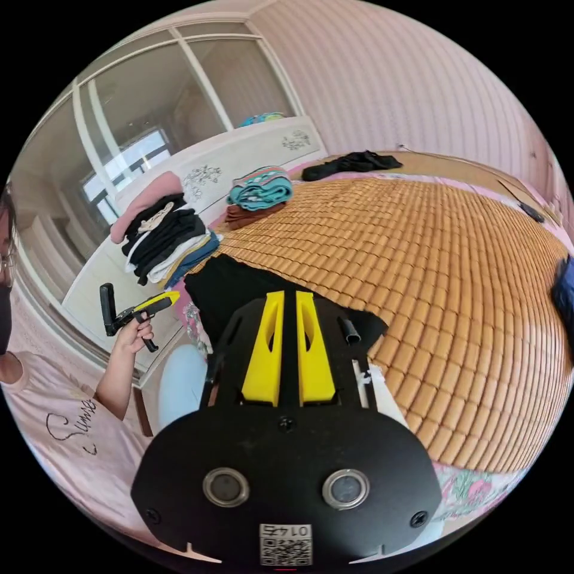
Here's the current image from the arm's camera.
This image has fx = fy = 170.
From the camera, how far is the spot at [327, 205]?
That's 54 cm.
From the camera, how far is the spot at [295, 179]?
That's 102 cm.
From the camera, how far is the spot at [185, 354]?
That's 37 cm.
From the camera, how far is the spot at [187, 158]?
That's 71 cm.
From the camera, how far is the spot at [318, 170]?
That's 86 cm.
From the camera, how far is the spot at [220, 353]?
That's 7 cm.
